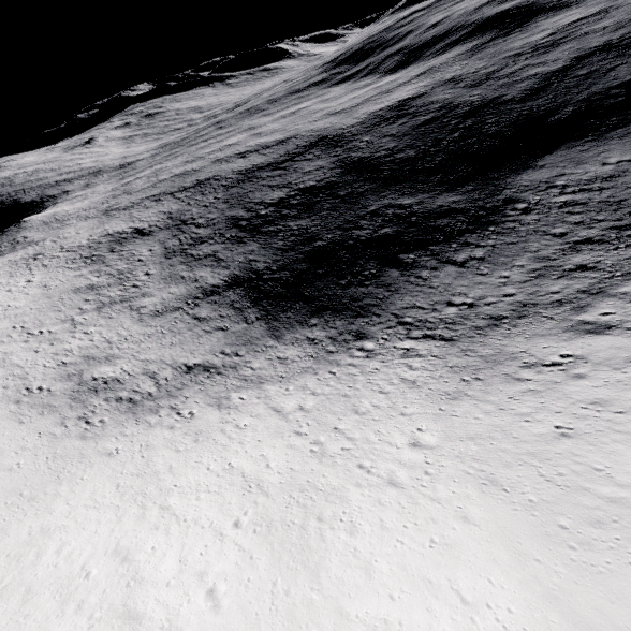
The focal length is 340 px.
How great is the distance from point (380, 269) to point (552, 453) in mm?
25268

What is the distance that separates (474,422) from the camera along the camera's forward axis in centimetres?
2089

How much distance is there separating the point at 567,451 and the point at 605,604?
23.3ft

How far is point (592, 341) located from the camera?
72.7ft

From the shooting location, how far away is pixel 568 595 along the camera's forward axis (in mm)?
11712

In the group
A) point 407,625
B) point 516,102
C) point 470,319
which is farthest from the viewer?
point 516,102

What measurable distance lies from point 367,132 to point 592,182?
44.1 metres

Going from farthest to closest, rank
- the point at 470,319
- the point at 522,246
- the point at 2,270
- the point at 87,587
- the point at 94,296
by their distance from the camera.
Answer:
the point at 2,270 > the point at 94,296 > the point at 522,246 > the point at 470,319 > the point at 87,587

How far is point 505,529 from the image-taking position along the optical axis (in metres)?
14.5

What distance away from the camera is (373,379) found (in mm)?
28024

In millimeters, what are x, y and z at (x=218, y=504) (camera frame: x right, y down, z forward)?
(-5680, 11045, 20155)

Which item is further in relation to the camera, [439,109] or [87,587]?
[439,109]

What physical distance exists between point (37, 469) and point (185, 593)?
18794 millimetres

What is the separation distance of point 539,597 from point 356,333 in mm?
23663

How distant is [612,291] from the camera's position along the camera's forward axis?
24466 millimetres

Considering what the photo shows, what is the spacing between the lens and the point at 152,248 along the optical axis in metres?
57.3

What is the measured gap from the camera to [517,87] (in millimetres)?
54094

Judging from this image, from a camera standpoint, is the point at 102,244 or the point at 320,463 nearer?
the point at 320,463

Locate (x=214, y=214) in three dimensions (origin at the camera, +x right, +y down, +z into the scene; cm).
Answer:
(-1853, -1854, 6230)

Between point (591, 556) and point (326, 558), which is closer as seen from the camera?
point (591, 556)

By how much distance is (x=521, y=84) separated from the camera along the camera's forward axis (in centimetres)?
5440

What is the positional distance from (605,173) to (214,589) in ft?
152

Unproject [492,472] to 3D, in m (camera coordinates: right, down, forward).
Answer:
(8.83, 7.87, 17.37)
